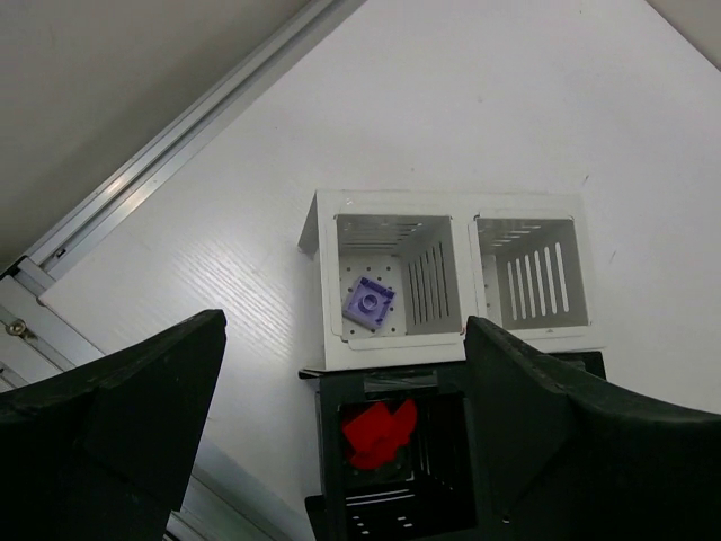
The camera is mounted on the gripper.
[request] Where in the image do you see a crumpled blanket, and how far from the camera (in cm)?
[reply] I can't find the crumpled blanket in this picture.
[request] Judging from the image, how far is the surface at x=540, y=187 from the surface at x=614, y=227, in cm? Use a full sentence.
[reply] The distance from the surface at x=540, y=187 to the surface at x=614, y=227 is 9.5 cm.
[request] Guess how far the surface at x=514, y=453 is from the lens. Give it in cm. Use a full sentence.
[reply] The distance from the camera to the surface at x=514, y=453 is 10.1 cm.
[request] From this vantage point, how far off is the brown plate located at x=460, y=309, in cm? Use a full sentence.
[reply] I don't see a brown plate.
